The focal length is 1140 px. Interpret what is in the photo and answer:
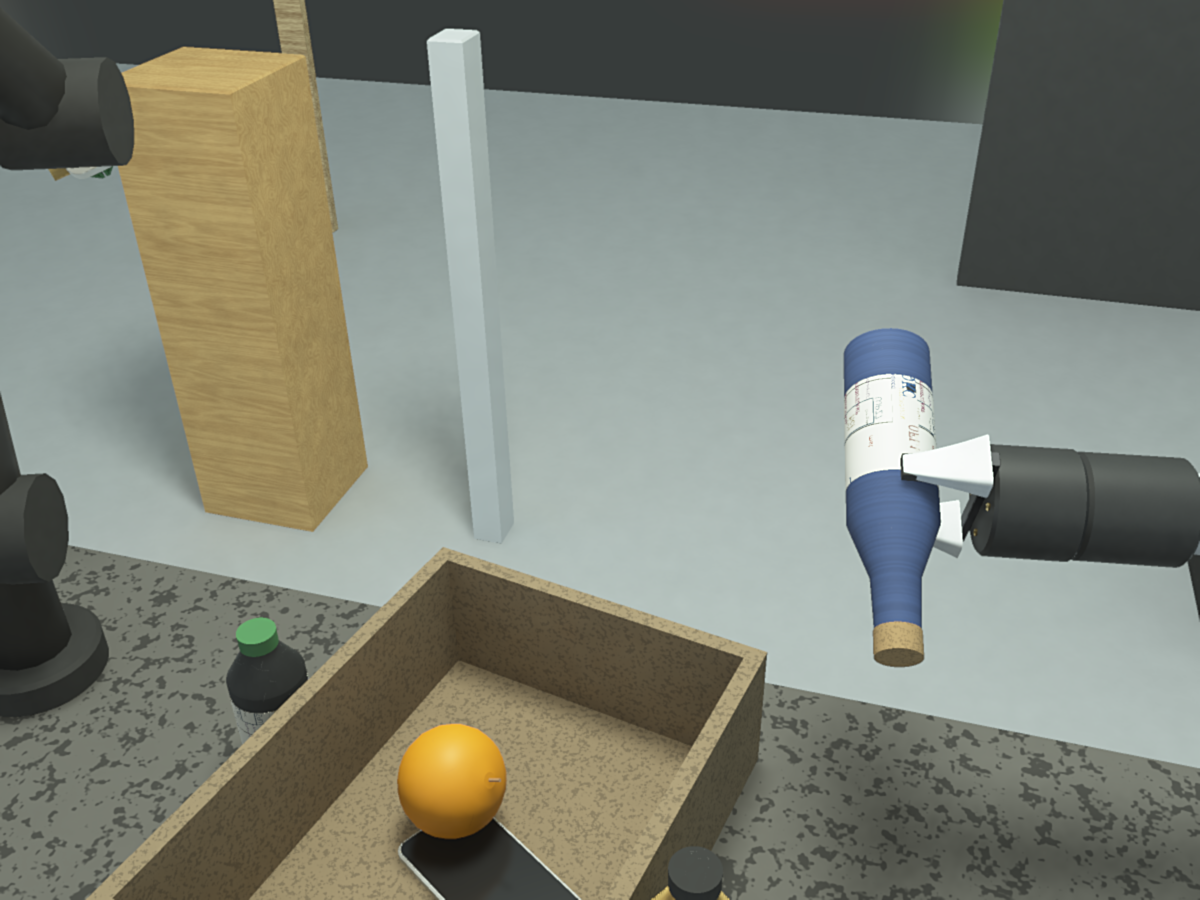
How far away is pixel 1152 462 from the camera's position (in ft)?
2.357

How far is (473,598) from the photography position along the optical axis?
989 mm

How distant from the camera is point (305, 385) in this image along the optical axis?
2.360 m

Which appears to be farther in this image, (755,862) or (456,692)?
(456,692)

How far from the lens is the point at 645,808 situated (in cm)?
89.9

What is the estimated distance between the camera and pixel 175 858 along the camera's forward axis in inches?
29.47

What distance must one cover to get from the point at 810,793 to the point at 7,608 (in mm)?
686

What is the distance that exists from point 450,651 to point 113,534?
1740 mm

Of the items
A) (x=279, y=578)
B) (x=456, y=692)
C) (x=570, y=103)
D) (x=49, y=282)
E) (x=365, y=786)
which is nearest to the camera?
(x=365, y=786)

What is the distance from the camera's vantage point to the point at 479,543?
244.6 centimetres

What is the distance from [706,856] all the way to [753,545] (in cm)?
181.7

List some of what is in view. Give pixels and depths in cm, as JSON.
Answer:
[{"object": "bottle", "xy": [877, 489], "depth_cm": 72.2}]

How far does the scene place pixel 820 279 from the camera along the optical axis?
3548 millimetres

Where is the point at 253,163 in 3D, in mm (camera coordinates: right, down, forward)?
(-630, -521, 2066)

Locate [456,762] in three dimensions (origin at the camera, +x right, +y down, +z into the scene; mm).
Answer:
(-105, 228, 829)

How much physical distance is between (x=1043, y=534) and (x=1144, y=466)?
0.078 metres

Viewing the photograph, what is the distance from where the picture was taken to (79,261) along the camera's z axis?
3.756 m
